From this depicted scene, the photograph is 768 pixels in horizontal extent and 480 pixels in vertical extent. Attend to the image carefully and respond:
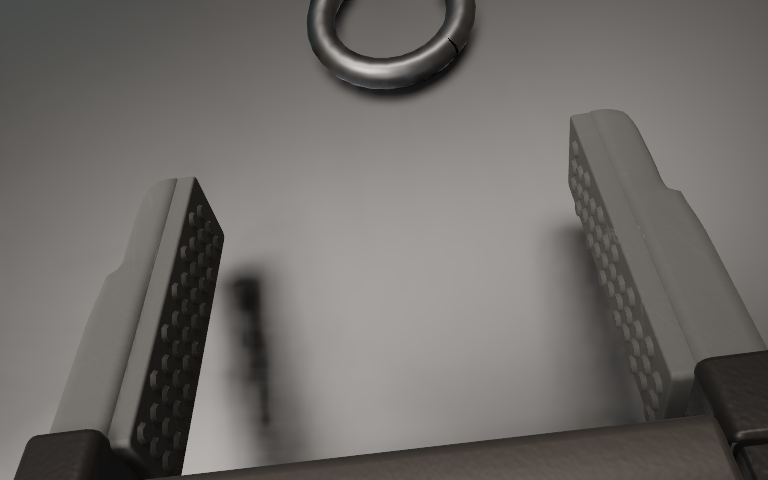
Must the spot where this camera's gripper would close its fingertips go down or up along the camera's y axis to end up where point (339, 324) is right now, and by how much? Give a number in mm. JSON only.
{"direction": "down", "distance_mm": 29}

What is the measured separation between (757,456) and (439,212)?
8.2 centimetres

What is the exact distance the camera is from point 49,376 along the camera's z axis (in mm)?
145

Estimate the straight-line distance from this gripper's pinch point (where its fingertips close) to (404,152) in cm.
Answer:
2.4

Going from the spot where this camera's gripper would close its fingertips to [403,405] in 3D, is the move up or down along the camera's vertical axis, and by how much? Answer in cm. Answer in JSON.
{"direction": "down", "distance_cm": 4.4}

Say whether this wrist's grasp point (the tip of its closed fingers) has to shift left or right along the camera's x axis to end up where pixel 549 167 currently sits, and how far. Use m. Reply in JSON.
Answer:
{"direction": "right", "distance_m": 0.035}

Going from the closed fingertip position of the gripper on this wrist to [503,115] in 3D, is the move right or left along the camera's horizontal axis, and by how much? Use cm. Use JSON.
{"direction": "right", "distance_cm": 2.6}

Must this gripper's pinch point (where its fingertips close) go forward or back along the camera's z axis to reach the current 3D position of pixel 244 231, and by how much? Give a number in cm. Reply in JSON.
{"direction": "forward", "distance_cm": 2.1}

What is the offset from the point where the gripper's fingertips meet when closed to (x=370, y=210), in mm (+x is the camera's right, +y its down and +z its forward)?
(-3, 5, 18)

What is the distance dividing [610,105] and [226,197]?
0.088m

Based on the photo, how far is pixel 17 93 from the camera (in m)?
0.176

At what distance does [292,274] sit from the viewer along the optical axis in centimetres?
14.5

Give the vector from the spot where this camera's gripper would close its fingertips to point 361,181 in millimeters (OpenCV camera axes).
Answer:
(-5, -1, 21)

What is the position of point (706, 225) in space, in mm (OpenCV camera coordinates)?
(64, -3, 135)

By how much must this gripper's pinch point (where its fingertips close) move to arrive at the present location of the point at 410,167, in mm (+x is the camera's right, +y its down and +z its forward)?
(6, -4, 20)

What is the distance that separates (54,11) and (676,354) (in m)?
0.179

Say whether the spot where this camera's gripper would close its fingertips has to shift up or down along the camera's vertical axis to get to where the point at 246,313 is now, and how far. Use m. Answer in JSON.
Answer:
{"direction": "down", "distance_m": 0.027}

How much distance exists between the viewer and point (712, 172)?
0.139 meters

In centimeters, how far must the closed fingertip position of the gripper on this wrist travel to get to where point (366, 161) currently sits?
2.4

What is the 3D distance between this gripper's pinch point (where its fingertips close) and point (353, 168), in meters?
0.024
